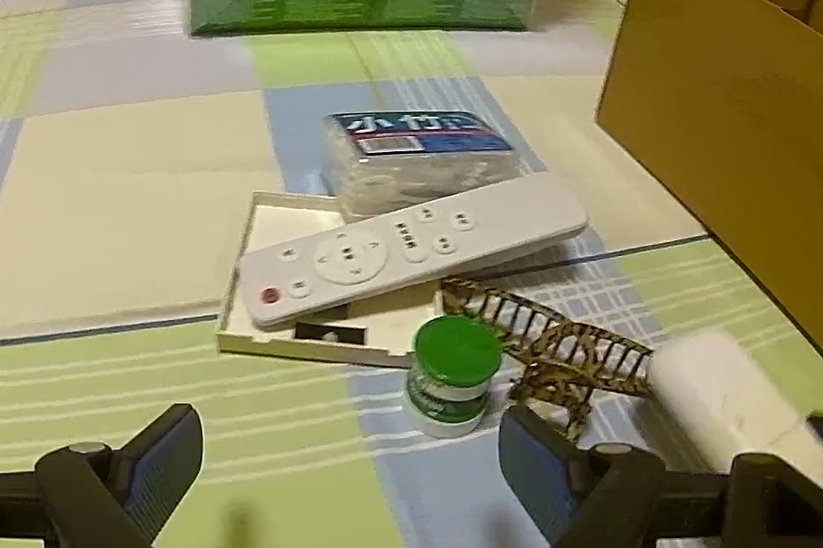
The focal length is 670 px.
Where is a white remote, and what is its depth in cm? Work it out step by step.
Location: (494, 222)
Opposite edges: (242, 293), (577, 200)
Size in pixels = √((577 - 242)² + (293 - 200)²) = 348 px
Actual size ≈ 14.7 cm
Distance = focal length × actual size / size in pixels = 670 × 14.7 / 348 = 28.3 cm
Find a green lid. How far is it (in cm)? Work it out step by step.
Location: (455, 350)
Opposite edges: (418, 330), (495, 372)
Size in pixels = √((495 - 418)² + (372 - 330)²) = 88 px
Actual size ≈ 3.0 cm
Distance = focal length × actual size / size in pixels = 670 × 3.0 / 88 = 22.8 cm
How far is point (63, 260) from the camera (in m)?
0.273
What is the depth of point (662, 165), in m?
0.352
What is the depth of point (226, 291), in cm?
26.1
